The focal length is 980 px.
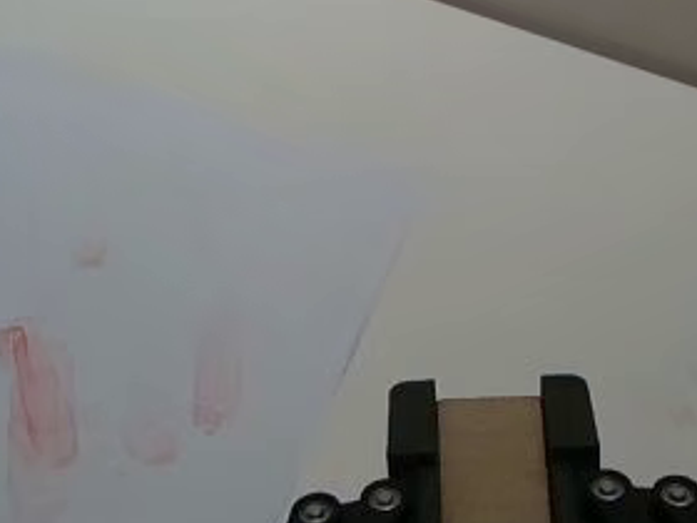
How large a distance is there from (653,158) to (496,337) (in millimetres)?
120

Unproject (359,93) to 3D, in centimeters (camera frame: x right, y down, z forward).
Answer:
(0.5, -6.8, 39.4)

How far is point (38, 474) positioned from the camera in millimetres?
284

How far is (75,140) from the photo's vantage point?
0.36 m

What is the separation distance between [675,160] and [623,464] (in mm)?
145

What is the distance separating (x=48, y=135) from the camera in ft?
1.18

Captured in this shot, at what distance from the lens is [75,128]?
36.2 cm

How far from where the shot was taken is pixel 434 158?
0.37 m

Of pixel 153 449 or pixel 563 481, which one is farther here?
pixel 153 449

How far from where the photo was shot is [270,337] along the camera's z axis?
316 mm

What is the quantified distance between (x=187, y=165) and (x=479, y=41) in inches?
5.90

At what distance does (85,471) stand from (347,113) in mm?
168

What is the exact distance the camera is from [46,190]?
13.48 inches

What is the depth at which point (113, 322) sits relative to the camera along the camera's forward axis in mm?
314

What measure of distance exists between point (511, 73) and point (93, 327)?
0.21 metres

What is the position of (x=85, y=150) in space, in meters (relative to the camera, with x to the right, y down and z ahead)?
(-0.092, -0.040, 0.356)

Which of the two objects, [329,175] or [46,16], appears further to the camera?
[46,16]

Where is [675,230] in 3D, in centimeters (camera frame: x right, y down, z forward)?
(12.5, -1.2, 36.3)

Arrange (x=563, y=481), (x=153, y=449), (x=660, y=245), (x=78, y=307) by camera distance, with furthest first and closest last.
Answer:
(x=660, y=245)
(x=78, y=307)
(x=153, y=449)
(x=563, y=481)

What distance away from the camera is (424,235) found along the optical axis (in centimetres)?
34.9

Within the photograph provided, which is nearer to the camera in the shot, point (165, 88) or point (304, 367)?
point (304, 367)

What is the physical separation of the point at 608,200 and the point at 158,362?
0.18 metres

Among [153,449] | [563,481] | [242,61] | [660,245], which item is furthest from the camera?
[242,61]
